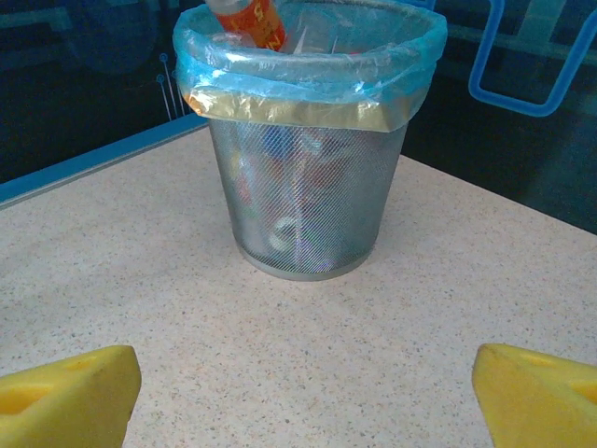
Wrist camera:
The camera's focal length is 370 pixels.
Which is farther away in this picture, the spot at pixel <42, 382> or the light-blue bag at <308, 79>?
the light-blue bag at <308, 79>
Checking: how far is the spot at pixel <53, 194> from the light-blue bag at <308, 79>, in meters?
0.542 meters
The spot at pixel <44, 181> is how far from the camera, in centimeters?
66.9 centimeters
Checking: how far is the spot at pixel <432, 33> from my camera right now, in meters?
0.310 meters
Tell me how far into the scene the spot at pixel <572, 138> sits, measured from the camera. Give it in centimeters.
51.5 centimeters
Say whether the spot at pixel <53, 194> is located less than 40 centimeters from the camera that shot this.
no
